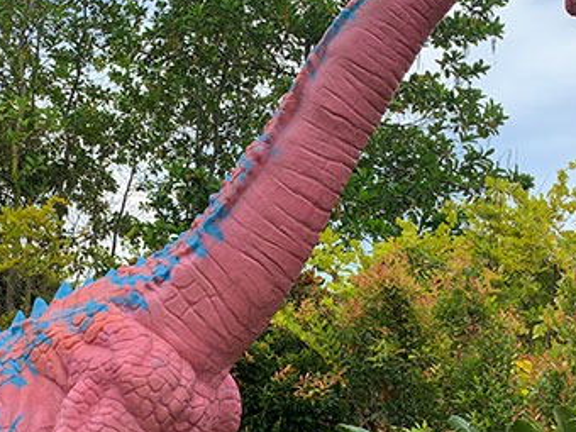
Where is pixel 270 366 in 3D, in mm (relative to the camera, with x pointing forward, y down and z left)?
(5173, 858, 103)

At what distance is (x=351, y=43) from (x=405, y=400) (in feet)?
7.78

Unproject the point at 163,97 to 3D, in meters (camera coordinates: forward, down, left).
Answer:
(8.72, -1.15, 1.21)

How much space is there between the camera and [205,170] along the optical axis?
27.4 ft

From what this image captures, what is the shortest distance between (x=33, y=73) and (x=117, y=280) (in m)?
6.76

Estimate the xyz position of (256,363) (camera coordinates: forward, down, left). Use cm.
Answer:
(518, 84, 18)

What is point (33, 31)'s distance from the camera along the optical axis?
9.09m

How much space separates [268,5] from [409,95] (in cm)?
154

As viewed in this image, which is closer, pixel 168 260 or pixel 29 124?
pixel 168 260

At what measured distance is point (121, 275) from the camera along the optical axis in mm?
2812

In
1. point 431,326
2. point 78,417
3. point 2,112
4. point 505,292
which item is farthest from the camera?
point 2,112

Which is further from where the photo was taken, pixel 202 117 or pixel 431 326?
pixel 202 117

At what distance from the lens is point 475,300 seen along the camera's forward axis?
4551mm

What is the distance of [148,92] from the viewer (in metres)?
8.89

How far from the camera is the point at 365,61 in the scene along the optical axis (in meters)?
2.50

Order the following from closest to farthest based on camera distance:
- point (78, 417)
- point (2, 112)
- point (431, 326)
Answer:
point (78, 417) < point (431, 326) < point (2, 112)

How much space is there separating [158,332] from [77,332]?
249 mm

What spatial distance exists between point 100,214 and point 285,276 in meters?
7.37

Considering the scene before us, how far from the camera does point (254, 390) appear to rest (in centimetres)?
515

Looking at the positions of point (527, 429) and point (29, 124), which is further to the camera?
point (29, 124)

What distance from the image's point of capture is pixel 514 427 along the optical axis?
287 cm

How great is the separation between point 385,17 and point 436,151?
6.03m

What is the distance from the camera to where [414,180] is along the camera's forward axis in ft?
26.8
